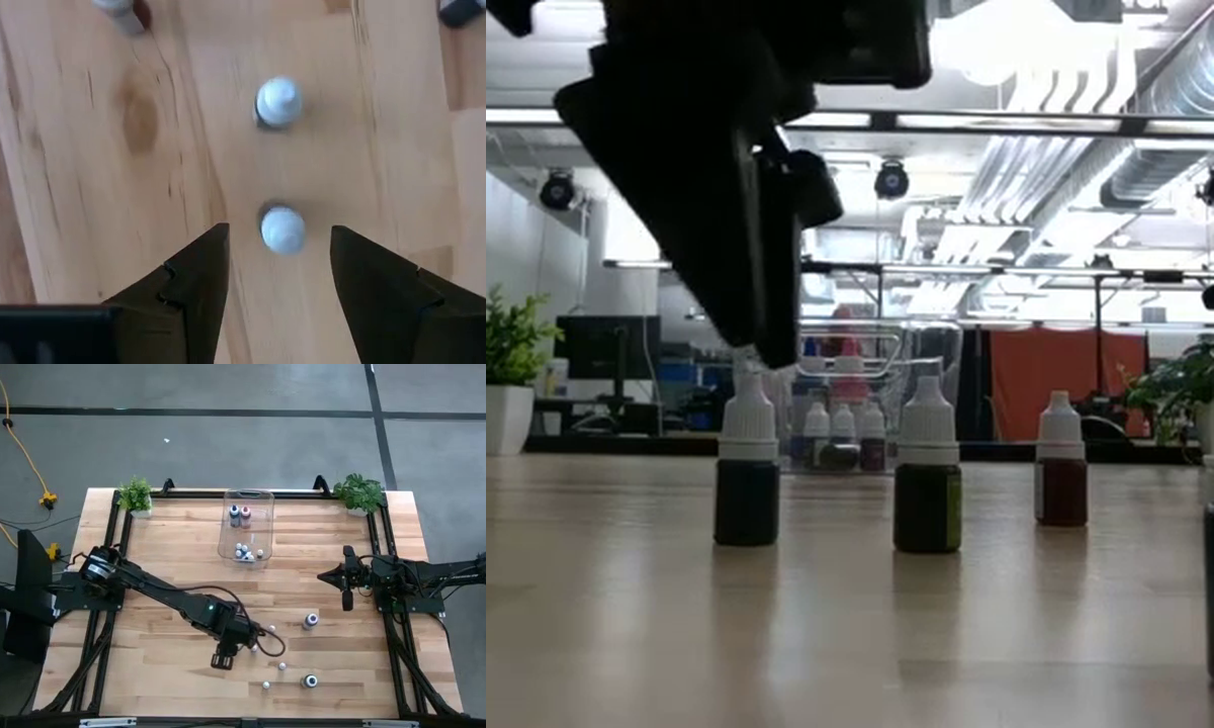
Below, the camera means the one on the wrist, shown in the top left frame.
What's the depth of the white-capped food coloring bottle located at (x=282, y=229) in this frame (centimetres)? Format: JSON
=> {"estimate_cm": 12.4}
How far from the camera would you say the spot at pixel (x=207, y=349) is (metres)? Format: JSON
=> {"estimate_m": 0.077}
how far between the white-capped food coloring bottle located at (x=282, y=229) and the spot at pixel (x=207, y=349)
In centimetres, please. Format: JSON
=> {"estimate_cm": 5.6}
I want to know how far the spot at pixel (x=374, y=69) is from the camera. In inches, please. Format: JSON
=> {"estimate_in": 6.5}
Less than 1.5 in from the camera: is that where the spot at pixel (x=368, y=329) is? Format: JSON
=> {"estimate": false}
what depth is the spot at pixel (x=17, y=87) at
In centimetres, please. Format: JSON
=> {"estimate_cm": 16.0}
